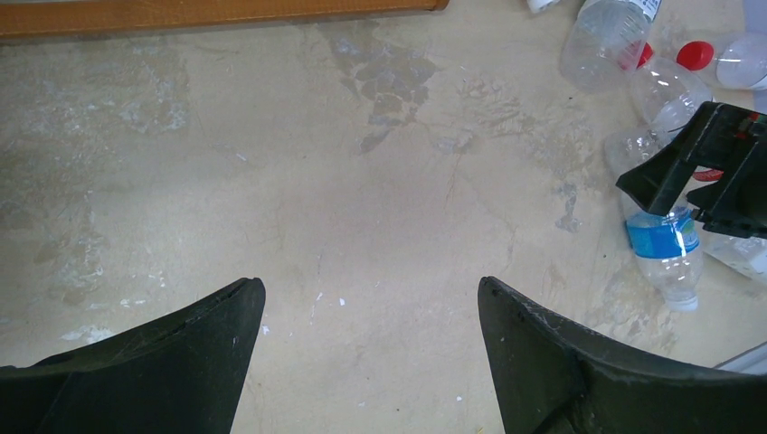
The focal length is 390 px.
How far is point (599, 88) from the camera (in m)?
0.453
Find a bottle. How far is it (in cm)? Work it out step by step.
Pixel: (728, 59)
Opposite edges: (721, 36), (721, 87)
Size in pixels = 87 - 36 = 51 px
Actual size: about 6.5 cm
Depth = focal length * actual size / size in pixels = 390 * 6.5 / 51 = 49.7 cm
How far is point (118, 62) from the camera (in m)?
0.302
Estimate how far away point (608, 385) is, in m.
0.062
